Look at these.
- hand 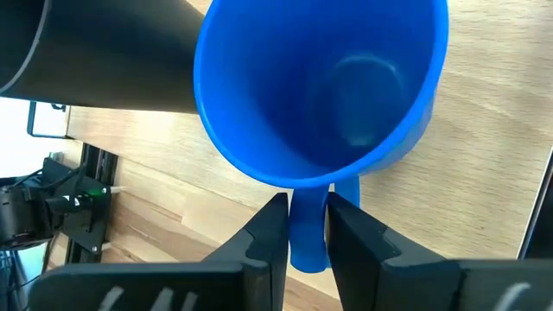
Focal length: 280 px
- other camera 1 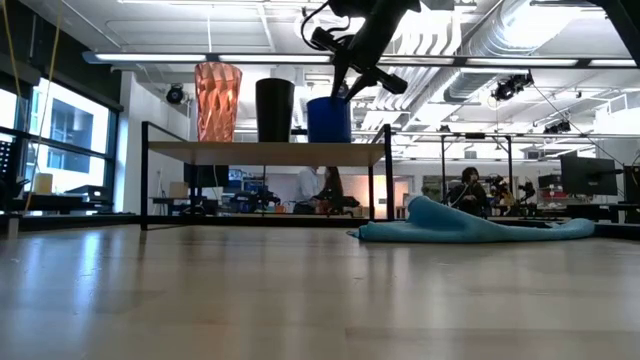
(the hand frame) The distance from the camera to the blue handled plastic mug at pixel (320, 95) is 15.6 cm.
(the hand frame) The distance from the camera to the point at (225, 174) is 21.3 cm.
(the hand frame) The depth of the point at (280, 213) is 8.5 cm.
